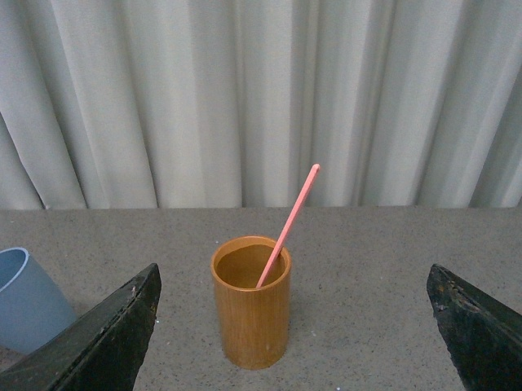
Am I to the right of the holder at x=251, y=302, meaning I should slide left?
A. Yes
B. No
A
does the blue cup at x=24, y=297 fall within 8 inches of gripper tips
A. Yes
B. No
B
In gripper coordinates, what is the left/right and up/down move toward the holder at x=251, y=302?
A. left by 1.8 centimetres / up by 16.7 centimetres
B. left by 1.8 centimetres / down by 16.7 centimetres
B
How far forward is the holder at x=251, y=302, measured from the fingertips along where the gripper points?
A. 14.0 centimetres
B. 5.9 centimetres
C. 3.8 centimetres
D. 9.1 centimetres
A
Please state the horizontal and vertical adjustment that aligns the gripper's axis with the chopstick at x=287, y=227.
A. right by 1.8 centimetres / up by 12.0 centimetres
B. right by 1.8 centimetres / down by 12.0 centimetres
B
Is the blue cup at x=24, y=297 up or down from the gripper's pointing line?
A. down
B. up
A
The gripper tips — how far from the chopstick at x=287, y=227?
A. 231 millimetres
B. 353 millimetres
A
